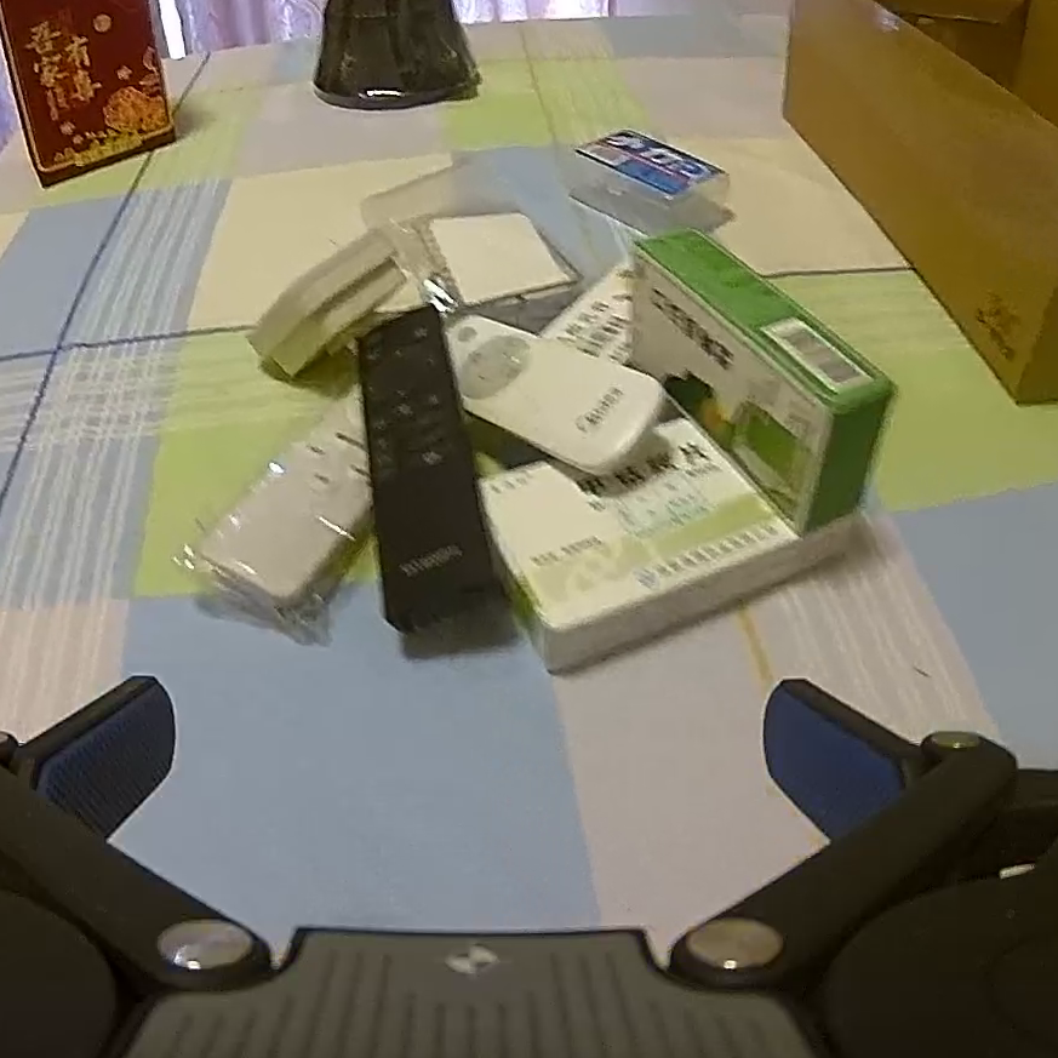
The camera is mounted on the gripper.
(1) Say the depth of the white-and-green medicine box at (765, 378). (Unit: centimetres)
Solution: 28.1 centimetres
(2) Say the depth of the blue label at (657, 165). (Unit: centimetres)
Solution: 48.7 centimetres
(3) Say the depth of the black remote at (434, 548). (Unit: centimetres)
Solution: 29.1 centimetres
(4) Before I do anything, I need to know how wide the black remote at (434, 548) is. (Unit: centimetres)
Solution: 3.8 centimetres
